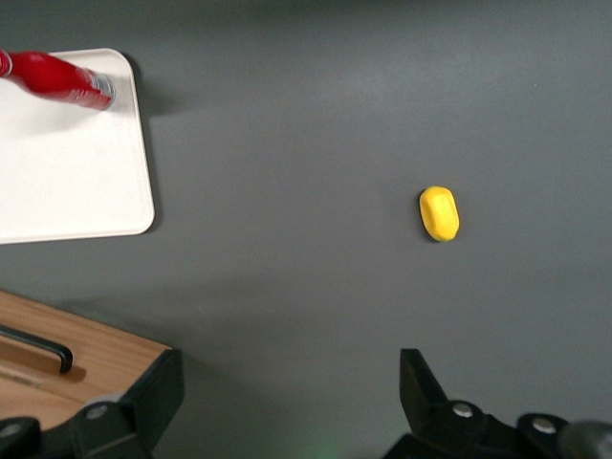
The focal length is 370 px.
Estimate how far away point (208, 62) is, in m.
0.521
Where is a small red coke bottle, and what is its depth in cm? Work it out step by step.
Location: (48, 76)
Endpoints: (48, 98), (61, 60)
Size in the image = √((61 − 48)² + (98 − 60)²) = 40 px
Real size ≈ 4.6 cm
Depth = focal length × real size ÷ size in the image = 370 × 4.6 ÷ 40 = 42.5 cm
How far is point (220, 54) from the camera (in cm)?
51.9
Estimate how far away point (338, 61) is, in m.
0.519
